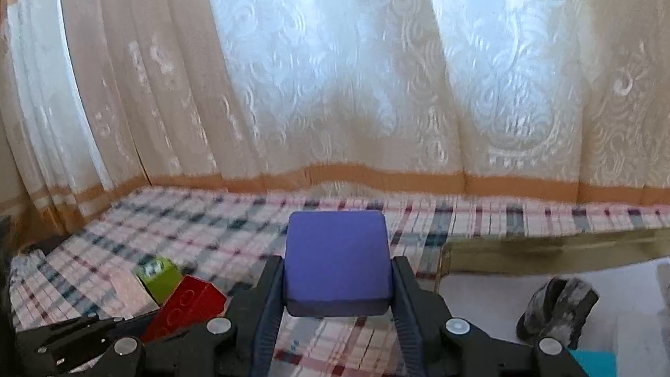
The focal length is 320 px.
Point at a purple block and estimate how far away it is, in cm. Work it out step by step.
Location: (338, 270)
Endpoints: (284, 263), (390, 263)
Span in the image = 390 - 284 = 106 px
True span ≈ 3.8 cm
Distance = focal length × true span / span in the image = 320 × 3.8 / 106 = 11.5 cm
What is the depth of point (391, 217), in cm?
36.9
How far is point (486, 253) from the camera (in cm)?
23.0
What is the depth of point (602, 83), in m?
0.24
